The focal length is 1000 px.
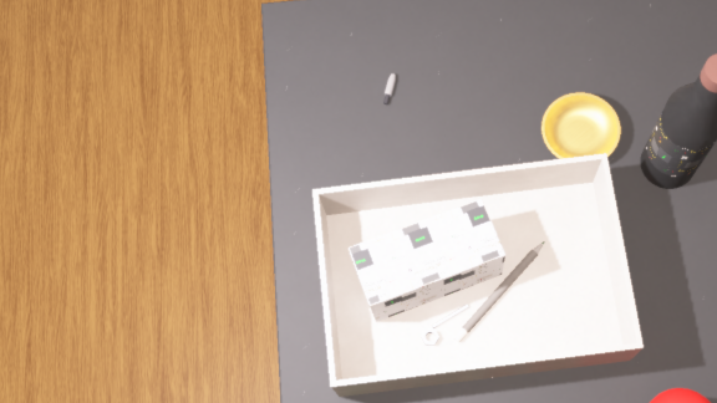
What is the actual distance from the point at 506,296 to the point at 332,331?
0.19m

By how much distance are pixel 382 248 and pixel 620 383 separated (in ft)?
0.92

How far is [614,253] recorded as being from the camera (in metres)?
1.00

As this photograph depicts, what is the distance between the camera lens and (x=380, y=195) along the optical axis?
1.04 m

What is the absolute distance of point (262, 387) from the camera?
189.2 cm

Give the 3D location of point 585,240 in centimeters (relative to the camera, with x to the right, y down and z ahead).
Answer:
(24.1, 4.2, 105.0)

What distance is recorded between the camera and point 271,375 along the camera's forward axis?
1.90 m

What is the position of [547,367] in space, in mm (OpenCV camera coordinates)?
(189, 166, 990)

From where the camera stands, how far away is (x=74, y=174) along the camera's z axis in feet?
6.78

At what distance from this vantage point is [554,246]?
105.0 cm

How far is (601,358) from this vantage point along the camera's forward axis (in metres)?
0.98

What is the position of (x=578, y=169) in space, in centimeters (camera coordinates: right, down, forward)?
(22.7, -3.3, 102.6)

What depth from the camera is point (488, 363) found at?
3.104ft

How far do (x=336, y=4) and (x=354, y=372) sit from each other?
429mm

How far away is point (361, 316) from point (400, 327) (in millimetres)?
42

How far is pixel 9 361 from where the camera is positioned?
1953 mm
